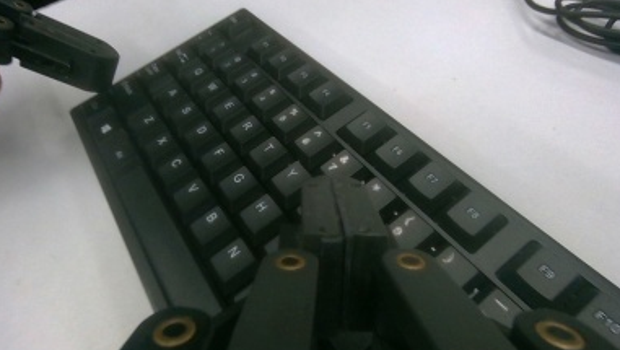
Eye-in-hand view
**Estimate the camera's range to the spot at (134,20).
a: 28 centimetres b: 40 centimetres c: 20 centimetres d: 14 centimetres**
a: 28 centimetres

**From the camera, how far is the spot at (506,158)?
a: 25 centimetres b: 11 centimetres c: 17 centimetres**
c: 17 centimetres

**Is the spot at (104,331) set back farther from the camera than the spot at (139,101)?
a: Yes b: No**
b: No

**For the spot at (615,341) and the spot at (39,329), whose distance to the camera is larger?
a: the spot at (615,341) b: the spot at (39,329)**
b: the spot at (39,329)

